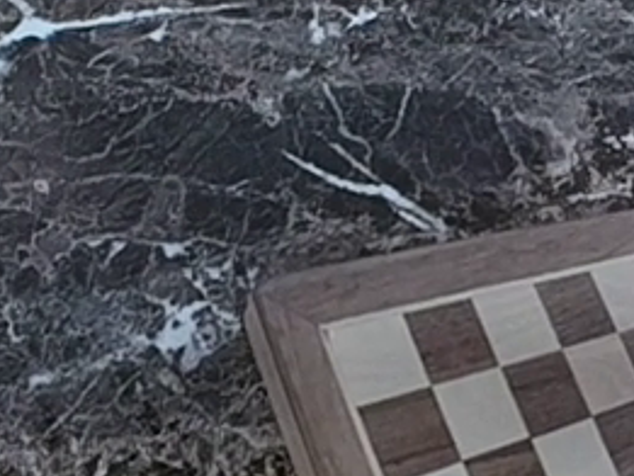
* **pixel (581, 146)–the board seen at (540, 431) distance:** 17 cm.
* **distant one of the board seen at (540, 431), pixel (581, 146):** Pixel (581, 146).
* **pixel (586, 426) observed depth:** 31 cm.
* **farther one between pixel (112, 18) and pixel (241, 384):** Pixel (112, 18).
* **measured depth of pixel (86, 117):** 35 cm.
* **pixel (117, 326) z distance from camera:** 31 cm.
